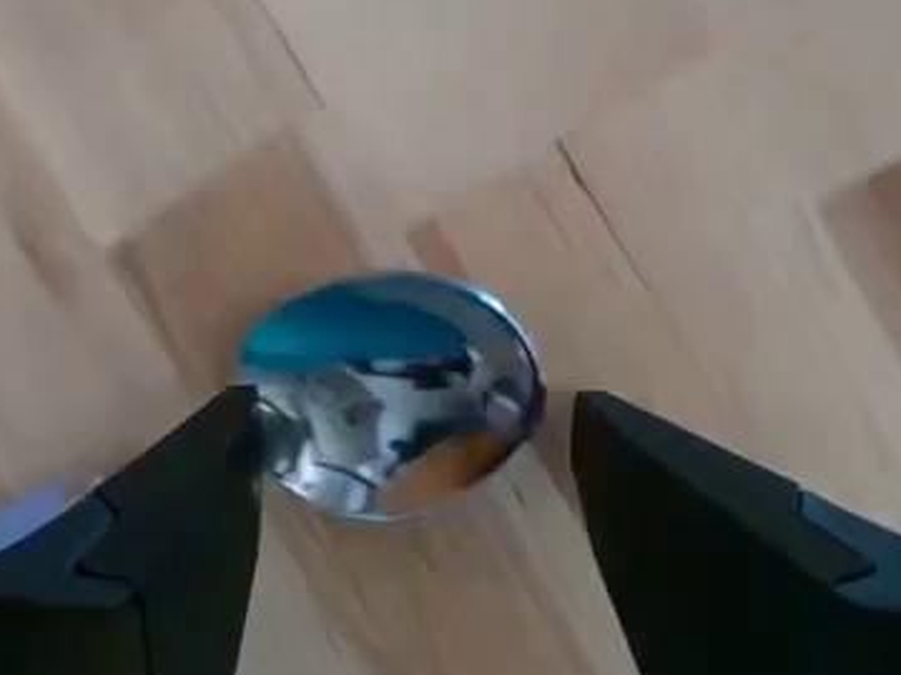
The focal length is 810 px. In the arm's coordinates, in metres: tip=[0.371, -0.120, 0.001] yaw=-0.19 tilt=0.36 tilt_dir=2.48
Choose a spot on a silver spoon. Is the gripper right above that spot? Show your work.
Silver spoon: at (395, 395)
Where the gripper would land: (440, 417)
Error right in the image ≈ -0.006 m
Error up in the image ≈ 0.003 m
Image right, in the arm's axes = (cos(yaw), sin(yaw)) = (cos(-0.19), sin(-0.19)) = (0.982, -0.189)
Image up, in the arm's axes = (-sin(yaw), cos(yaw)) = (0.189, 0.982)
Move = error right * image right + error up * image up = -0.006 * (0.982, -0.189) + 0.003 * (0.189, 0.982) = (-0.005, 0.004) m
Target = tip + move = (0.371, -0.120) + (-0.005, 0.004) = (0.366, -0.116) m
Distance to move = sqrt((-0.005)^2 + 0.004^2) = 0.006 m
Lined up (within 0.02 m)? 0.006 < 0.02, so yes
